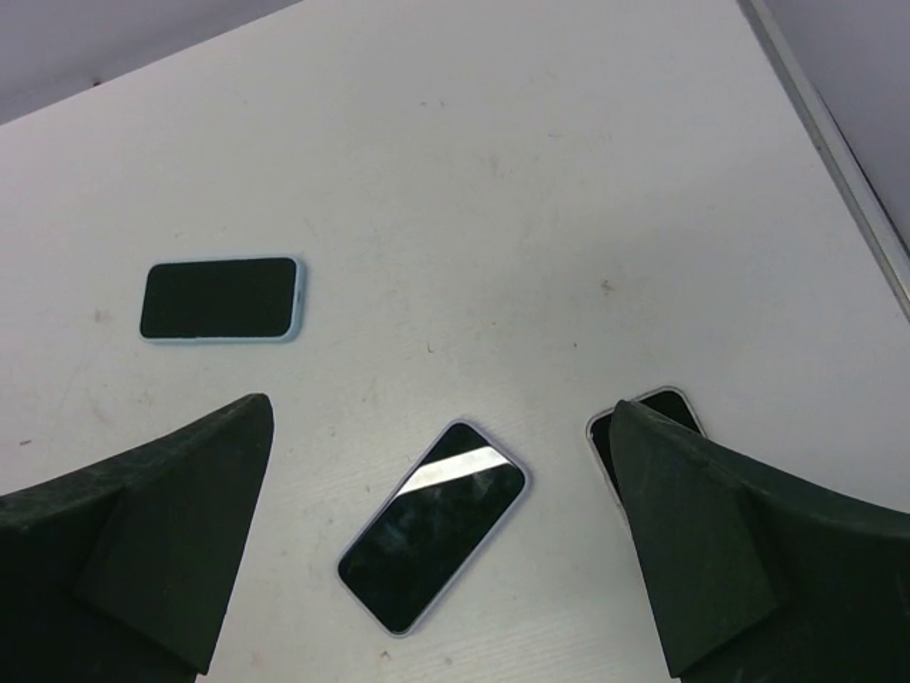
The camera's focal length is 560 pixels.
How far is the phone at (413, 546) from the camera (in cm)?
39.5
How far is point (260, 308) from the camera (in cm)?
46.7
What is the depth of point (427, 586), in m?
0.389
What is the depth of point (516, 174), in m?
0.461
